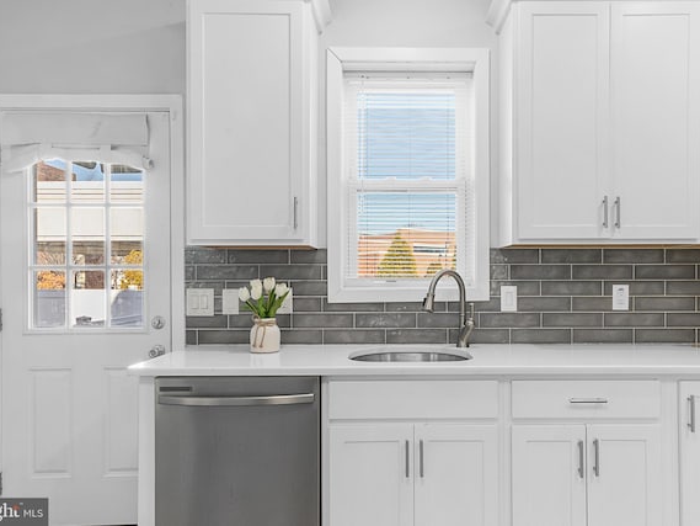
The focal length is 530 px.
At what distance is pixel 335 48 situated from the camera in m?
2.54

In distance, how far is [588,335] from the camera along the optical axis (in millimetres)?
2522

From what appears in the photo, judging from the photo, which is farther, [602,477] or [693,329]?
[693,329]

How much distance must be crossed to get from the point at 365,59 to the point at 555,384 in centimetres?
169

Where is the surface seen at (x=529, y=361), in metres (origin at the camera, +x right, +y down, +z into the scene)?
(0.70, 0.39, 2.06)

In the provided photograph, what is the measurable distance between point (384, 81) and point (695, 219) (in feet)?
5.01

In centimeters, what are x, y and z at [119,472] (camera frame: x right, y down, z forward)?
(-110, 100, 253)

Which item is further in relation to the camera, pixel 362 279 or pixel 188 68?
pixel 362 279

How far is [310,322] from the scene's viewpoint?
100 inches

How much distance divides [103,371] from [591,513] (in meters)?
2.20

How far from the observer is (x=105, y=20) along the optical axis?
2.58 metres

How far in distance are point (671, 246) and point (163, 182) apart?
2405 millimetres

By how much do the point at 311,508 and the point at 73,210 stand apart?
5.87 feet

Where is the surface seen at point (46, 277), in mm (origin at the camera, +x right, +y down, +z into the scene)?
(-1477, 72, 2580)

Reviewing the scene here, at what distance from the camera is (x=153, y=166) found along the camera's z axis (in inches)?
101

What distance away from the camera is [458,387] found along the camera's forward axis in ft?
6.45

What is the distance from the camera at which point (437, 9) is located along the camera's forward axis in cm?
255

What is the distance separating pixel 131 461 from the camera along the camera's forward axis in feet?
8.32

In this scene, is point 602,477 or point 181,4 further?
point 181,4

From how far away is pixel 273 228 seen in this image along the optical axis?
7.24 feet

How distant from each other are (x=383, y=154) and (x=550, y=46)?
0.88 meters
